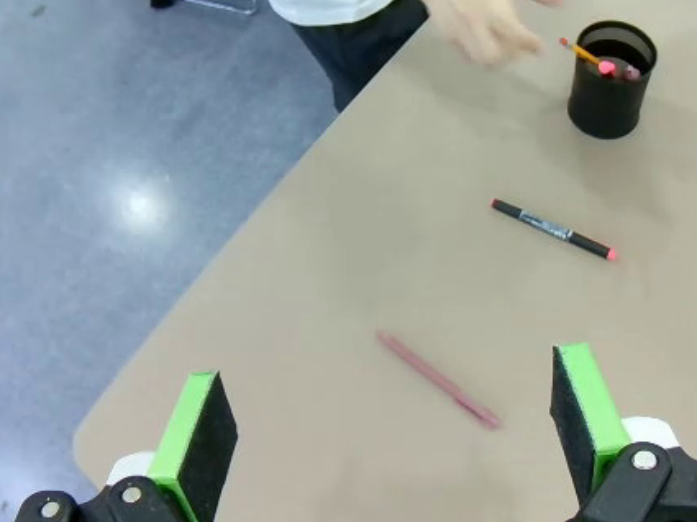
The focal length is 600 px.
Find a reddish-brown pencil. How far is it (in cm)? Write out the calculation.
Position in the image: (437, 381)
Opposite edges: (378, 331), (498, 428)
Size in the image = √((498 − 378)² + (428 − 331)²) = 154 px
Real size ≈ 14.5 cm
Distance from the camera = focal length × real size ÷ size in the image = 600 × 14.5 ÷ 154 = 56.5 cm
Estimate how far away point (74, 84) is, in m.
2.19
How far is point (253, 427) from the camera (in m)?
0.54
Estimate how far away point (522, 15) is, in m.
0.71
